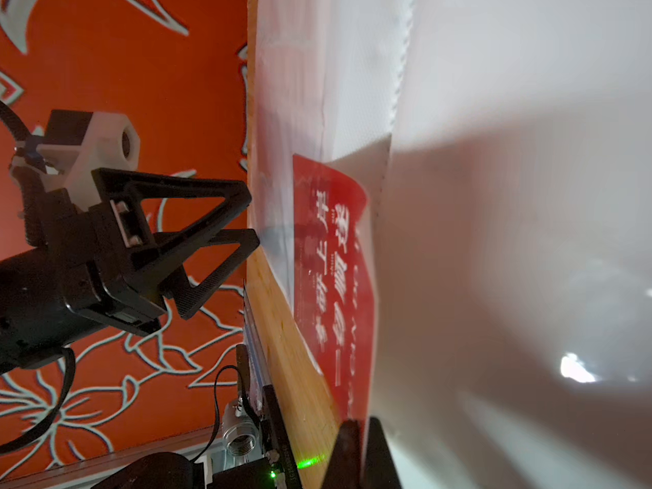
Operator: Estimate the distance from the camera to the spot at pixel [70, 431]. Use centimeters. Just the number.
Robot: 59.1
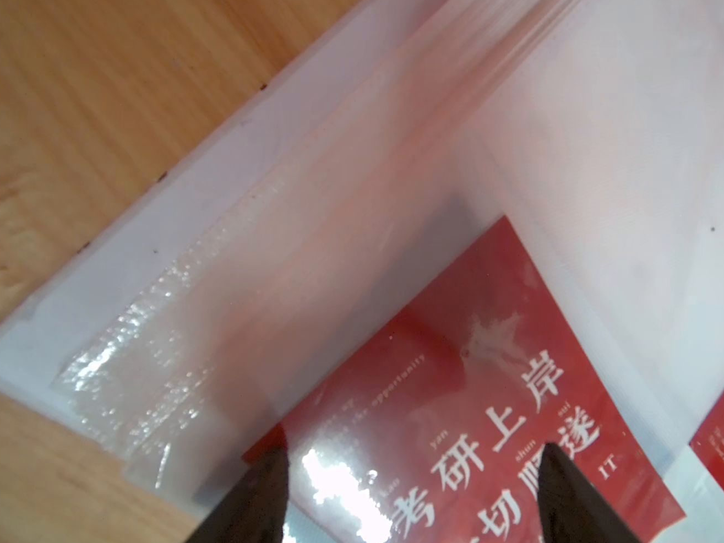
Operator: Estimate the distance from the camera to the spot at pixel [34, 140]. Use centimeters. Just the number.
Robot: 9.6
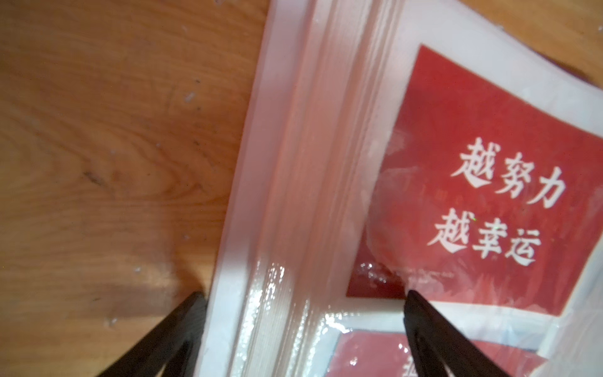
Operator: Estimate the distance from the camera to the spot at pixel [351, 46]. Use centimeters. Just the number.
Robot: 8.3
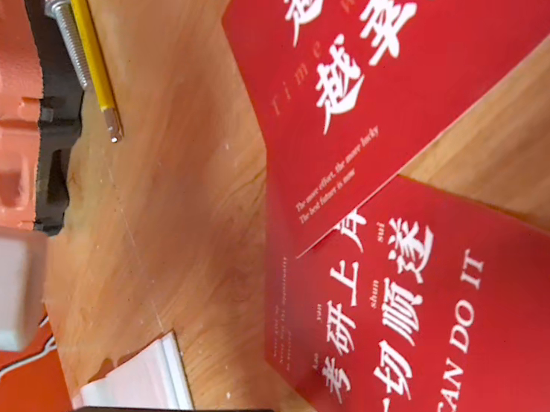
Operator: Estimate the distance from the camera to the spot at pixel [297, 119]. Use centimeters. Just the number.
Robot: 17.3
